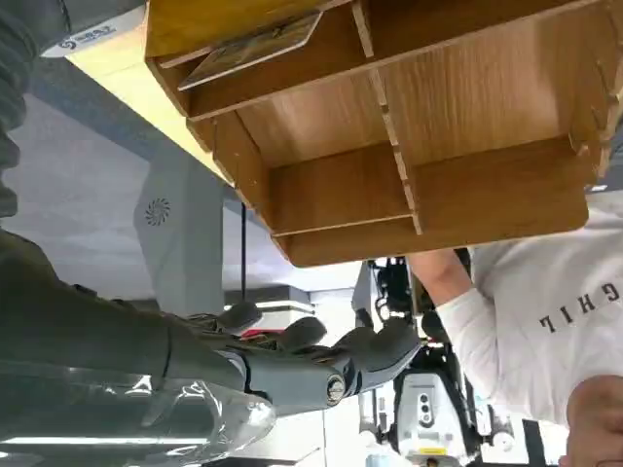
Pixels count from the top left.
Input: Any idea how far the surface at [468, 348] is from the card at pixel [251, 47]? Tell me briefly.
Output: The distance of the surface at [468, 348] from the card at pixel [251, 47] is about 0.852 meters.
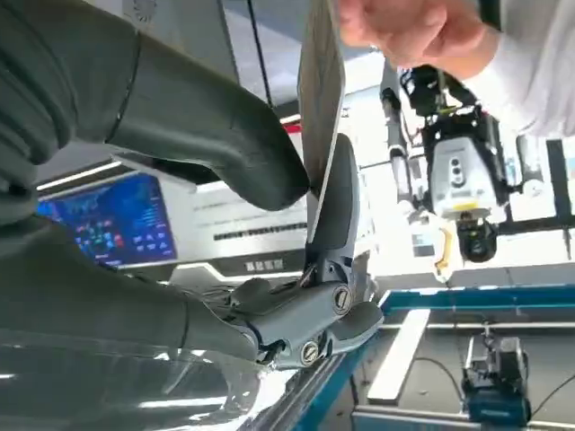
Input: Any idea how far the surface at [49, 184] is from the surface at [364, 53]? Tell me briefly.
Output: The distance of the surface at [49, 184] from the surface at [364, 53] is about 6.265 meters.
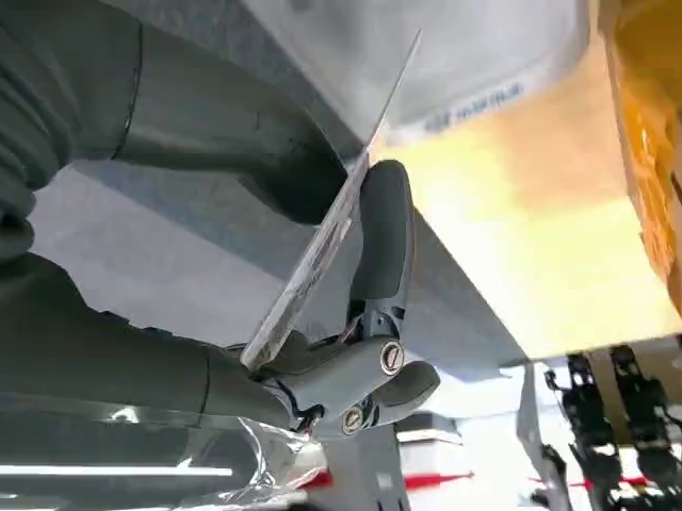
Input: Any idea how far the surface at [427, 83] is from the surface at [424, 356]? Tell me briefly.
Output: The distance of the surface at [427, 83] from the surface at [424, 356] is about 3.213 meters.
